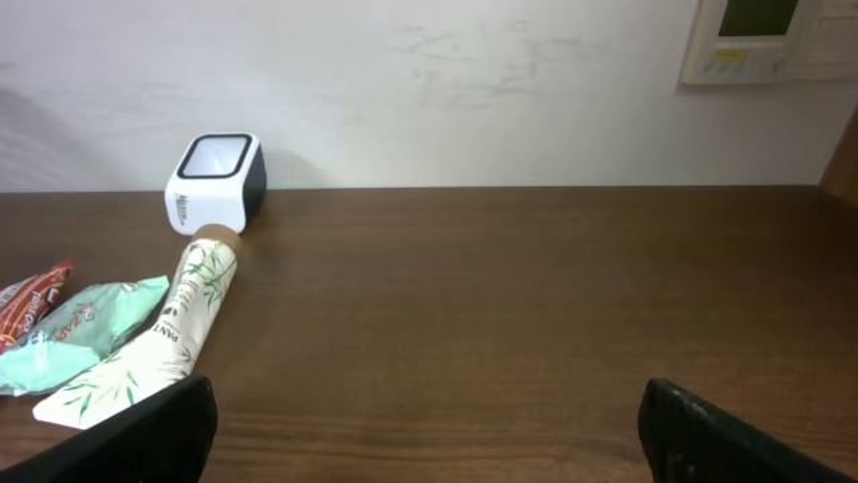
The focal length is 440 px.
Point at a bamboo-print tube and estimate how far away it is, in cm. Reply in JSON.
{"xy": [156, 357], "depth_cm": 29.1}
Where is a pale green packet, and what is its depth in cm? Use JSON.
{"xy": [87, 328], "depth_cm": 31.2}
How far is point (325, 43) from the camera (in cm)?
54.1
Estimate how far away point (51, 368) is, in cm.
28.2
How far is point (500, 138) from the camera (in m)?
0.601
